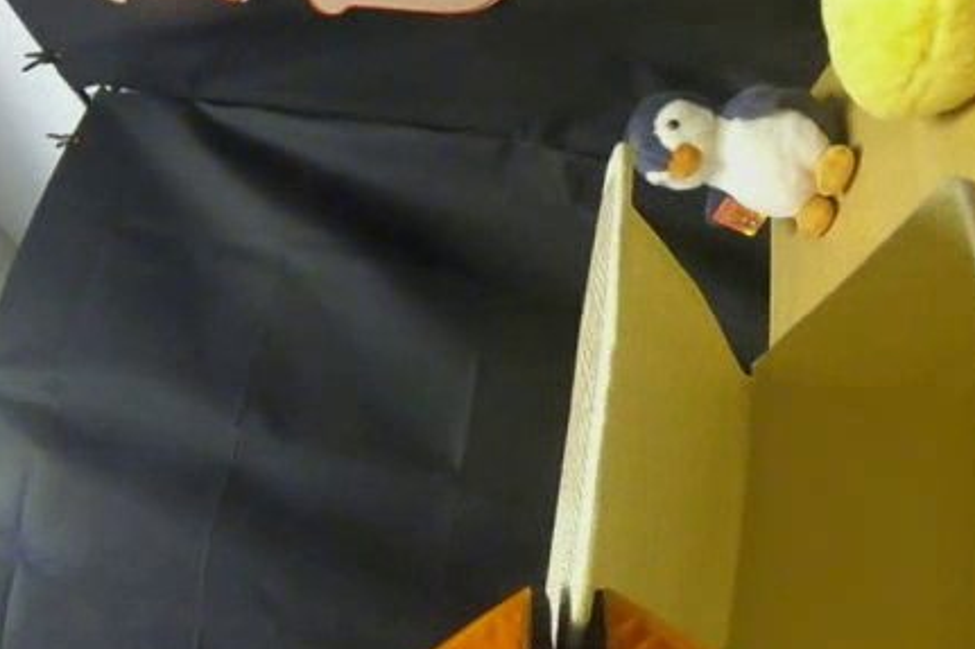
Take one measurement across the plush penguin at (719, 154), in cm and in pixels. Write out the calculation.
True size ≈ 20.8 cm
Opposite edges: (633, 147), (854, 165)
Size in the image = √((854 − 633)² + (165 − 147)²) = 222 px
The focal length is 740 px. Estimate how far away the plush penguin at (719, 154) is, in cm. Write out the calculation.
Distance from the camera = focal length × true size ÷ size in the image = 740 × 20.8 ÷ 222 = 69.3 cm
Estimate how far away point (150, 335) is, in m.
1.104
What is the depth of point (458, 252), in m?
1.204
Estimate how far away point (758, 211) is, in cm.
71.5
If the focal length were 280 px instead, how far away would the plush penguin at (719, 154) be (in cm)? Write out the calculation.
Distance from the camera = focal length × true size ÷ size in the image = 280 × 20.8 ÷ 222 = 26.2 cm
